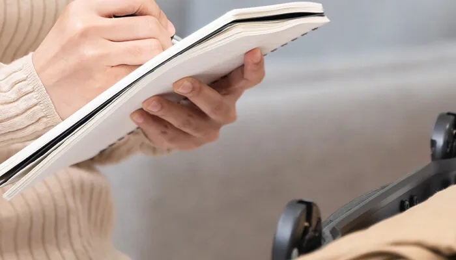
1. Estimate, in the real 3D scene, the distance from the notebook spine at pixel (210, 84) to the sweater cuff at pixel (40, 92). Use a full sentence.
The segment joining the notebook spine at pixel (210, 84) and the sweater cuff at pixel (40, 92) has a length of 13.0 cm.
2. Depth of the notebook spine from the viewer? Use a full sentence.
Relative to the camera, the notebook spine sits at a depth of 62.7 cm.
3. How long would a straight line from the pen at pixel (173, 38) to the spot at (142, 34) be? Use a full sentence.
distance from the pen at pixel (173, 38) to the spot at (142, 34) is roughly 8.9 cm
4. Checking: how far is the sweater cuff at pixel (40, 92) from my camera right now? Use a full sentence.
The range from the camera to the sweater cuff at pixel (40, 92) is 58.3 cm.
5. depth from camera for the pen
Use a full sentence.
The picture puts the pen at a depth of 64.7 cm.
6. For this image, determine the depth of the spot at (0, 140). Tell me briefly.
The scene depth at the spot at (0, 140) is 60.3 cm.
